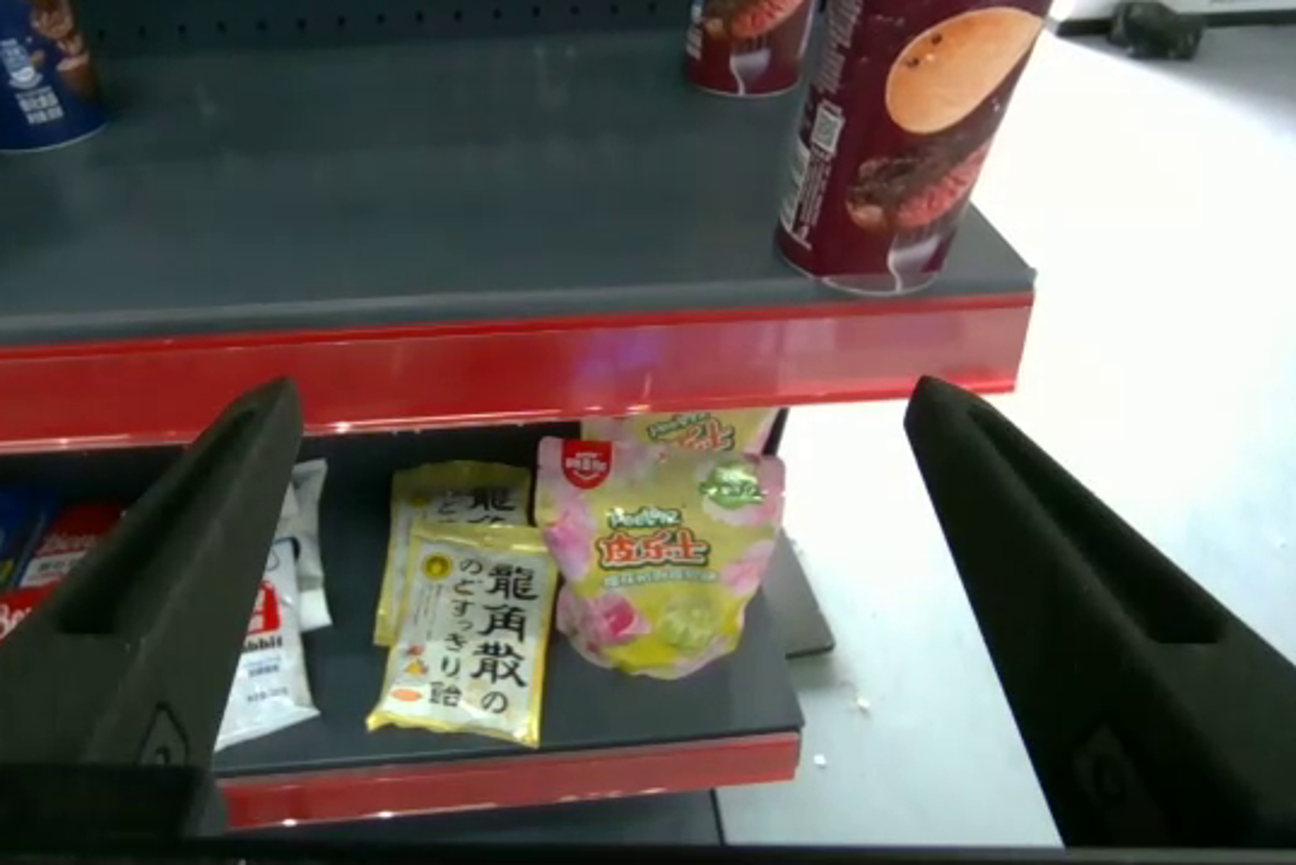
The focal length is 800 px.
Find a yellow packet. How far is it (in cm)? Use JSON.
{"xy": [470, 651], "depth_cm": 65.5}
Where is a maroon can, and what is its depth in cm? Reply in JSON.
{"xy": [923, 56], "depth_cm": 25.0}
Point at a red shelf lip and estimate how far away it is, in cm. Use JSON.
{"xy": [112, 393], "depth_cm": 29.9}
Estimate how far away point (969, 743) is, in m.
1.146
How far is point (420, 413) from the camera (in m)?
0.311
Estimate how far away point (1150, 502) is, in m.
1.430
